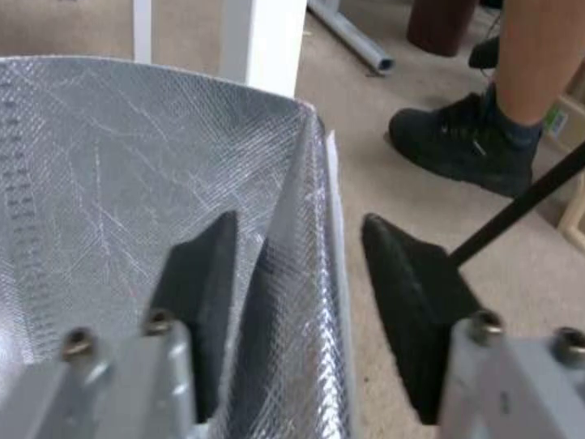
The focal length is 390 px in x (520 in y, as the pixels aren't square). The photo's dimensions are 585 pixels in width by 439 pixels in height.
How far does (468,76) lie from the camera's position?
128.2 cm

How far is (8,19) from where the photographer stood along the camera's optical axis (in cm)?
84.1

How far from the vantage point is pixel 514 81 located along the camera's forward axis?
0.676 meters

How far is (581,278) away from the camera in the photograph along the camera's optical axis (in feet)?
2.192

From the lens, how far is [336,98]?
0.916m

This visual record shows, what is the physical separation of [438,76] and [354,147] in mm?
589

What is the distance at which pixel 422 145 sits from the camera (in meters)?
0.785

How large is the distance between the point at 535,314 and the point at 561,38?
0.309 meters

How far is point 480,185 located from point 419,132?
0.452 ft

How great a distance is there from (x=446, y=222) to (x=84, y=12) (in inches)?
36.34

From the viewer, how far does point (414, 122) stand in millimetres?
813

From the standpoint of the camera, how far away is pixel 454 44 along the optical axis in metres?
1.379

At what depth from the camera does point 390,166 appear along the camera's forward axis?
756mm

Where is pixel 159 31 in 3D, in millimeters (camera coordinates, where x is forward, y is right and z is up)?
(978, -338, 356)

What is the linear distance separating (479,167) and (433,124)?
106mm

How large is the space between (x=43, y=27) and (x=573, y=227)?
1.128m

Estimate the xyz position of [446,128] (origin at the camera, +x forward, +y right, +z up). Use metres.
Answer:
(0.788, 0.300, 0.133)

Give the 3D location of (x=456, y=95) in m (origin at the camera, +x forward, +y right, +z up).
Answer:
(1.134, 0.459, 0.260)
